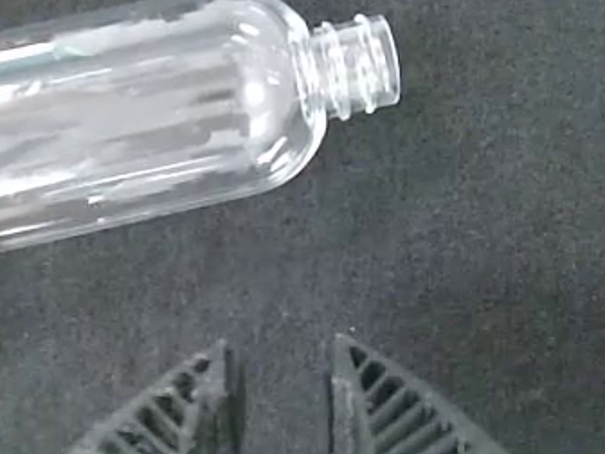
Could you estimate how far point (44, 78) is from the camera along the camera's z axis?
152mm

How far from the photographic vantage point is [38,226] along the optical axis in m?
0.160

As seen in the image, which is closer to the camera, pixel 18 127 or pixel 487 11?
pixel 18 127

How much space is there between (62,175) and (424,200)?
0.080m

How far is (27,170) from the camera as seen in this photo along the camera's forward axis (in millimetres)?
153

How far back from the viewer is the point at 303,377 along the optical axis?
17.7 cm

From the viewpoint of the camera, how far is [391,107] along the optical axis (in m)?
0.192

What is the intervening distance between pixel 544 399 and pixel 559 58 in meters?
0.080

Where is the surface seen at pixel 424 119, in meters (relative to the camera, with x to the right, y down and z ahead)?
(0.028, -0.025, 0.191)

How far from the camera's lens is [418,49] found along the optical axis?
0.643ft

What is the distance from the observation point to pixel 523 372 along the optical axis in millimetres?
177

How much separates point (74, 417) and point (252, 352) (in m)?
0.041

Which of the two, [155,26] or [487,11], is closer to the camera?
[155,26]

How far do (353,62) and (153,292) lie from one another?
67 millimetres

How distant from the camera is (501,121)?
191 millimetres

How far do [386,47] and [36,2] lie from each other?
90 millimetres

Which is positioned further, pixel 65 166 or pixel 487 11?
pixel 487 11

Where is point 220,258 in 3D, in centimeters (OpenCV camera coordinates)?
(-1.8, 0.7, 18.4)

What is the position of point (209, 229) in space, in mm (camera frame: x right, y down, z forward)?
(-21, 1, 186)

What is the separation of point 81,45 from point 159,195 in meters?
0.031

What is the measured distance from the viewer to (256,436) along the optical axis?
0.175 m
